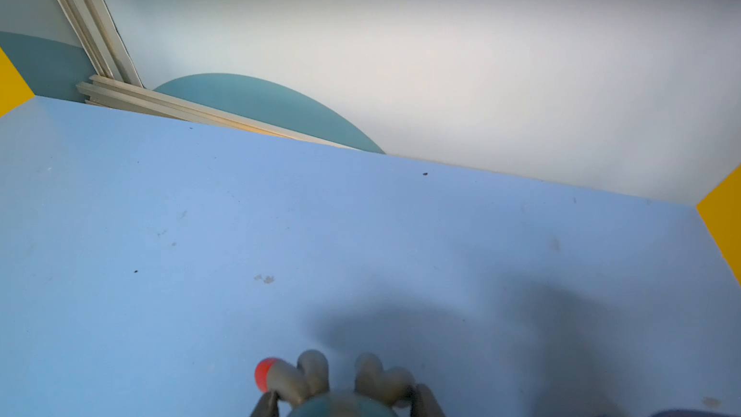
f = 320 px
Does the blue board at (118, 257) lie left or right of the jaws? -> left
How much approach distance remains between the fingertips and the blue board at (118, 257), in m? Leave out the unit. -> 0.088
